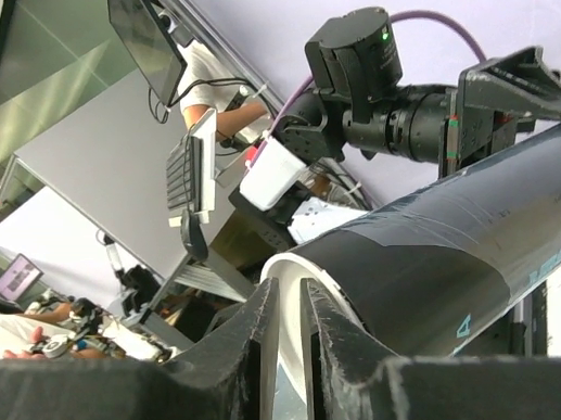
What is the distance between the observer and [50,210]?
9.658ft

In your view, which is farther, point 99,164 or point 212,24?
point 99,164

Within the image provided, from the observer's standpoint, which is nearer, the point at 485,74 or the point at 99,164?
the point at 485,74

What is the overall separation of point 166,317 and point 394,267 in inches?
95.44

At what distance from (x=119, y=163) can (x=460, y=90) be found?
7.199 feet

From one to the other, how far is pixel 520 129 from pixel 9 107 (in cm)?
470.7

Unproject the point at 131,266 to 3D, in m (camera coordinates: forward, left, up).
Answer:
(2.418, 0.843, -0.322)

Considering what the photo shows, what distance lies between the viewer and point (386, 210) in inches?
6.65

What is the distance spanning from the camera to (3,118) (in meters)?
4.22

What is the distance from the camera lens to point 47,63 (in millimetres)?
3527

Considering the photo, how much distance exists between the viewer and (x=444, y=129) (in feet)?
0.99

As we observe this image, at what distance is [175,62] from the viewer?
26.67 inches

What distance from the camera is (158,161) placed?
2.34 metres

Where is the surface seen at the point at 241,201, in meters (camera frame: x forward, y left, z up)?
(0.614, 0.056, 0.012)

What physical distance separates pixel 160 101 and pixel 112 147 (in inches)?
56.14

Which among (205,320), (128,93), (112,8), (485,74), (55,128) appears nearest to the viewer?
(485,74)

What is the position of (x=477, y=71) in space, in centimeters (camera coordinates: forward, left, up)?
(26.9, -12.5, 8.8)

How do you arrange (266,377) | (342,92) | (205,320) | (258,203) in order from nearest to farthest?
(266,377)
(342,92)
(258,203)
(205,320)

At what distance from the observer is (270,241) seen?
0.64 m

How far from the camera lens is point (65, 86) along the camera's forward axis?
11.844 ft

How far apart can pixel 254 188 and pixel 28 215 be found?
2.84m

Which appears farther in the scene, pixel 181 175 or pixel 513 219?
pixel 181 175
